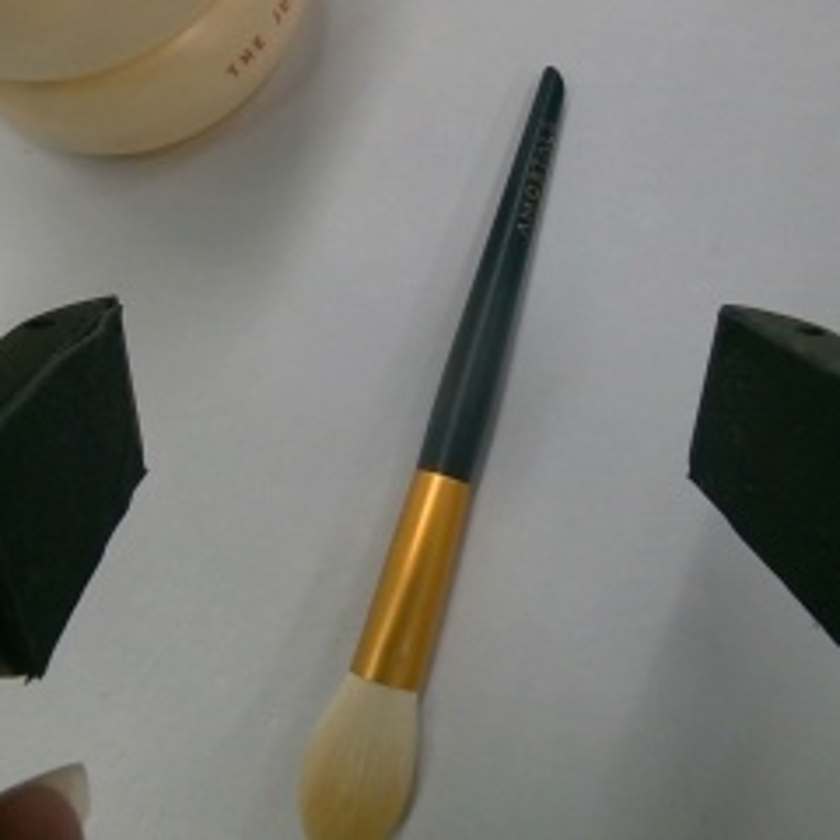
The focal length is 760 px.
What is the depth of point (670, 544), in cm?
16.5
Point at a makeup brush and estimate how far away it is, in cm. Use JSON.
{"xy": [365, 736], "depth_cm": 15.7}
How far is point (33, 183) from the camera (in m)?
0.214
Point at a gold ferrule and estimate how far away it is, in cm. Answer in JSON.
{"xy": [404, 624], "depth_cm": 16.2}
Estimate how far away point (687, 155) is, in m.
0.181
